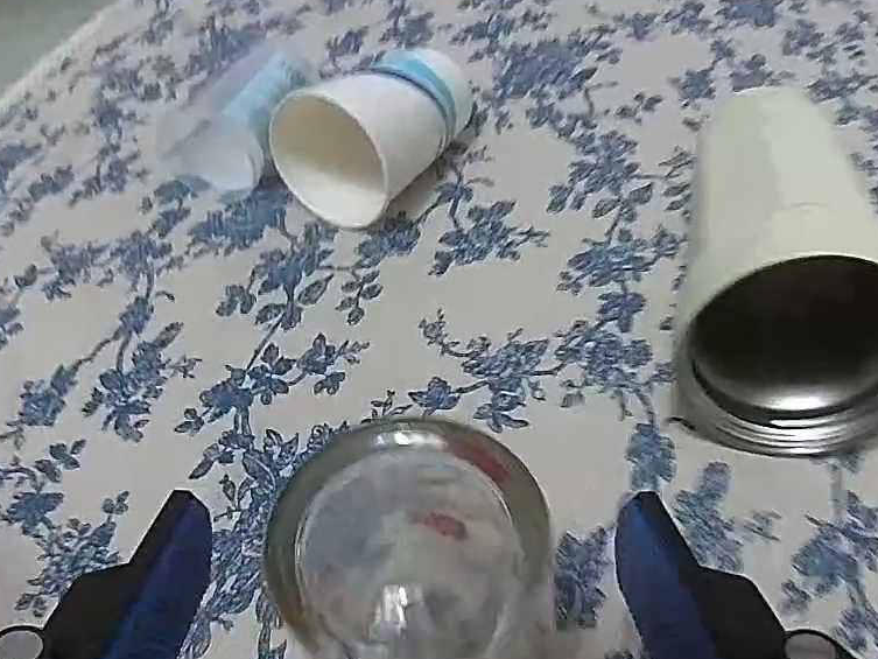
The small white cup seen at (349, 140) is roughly 5.9 cm across.
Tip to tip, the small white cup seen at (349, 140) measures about 10.1 cm.
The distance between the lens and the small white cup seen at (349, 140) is 31.3 cm.
